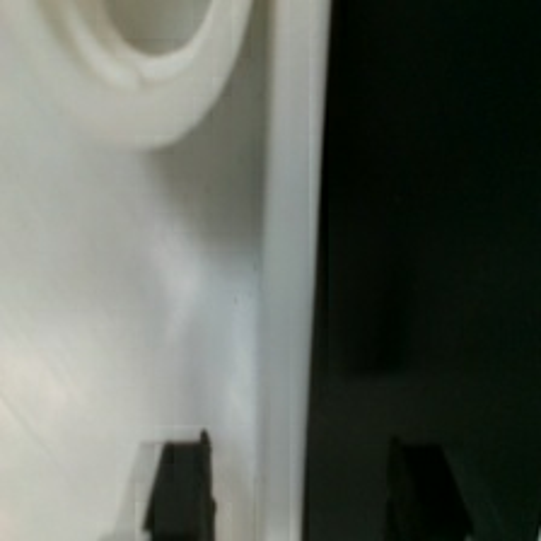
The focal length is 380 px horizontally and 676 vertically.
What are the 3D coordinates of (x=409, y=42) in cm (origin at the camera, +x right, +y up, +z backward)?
(4.1, 3.8, -11.6)

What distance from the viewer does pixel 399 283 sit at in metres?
0.131

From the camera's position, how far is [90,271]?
12.8 cm

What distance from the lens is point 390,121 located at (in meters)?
0.120

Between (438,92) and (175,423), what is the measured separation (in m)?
0.110

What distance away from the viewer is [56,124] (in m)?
0.118

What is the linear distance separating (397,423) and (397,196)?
0.049 meters

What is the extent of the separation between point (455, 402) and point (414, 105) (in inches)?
2.57

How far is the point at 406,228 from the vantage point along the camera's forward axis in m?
0.127

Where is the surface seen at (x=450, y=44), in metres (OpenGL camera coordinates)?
(0.053, 0.038, -0.116)

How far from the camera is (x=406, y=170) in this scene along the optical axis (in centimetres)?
12.3

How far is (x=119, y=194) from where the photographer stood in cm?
12.3

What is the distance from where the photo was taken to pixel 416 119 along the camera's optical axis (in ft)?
0.395

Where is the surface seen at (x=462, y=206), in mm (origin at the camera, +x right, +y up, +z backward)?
(62, 11, -127)

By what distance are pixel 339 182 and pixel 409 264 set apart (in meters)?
0.030

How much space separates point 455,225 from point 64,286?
132mm

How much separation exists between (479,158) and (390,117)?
3.1 cm

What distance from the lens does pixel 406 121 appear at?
0.120m
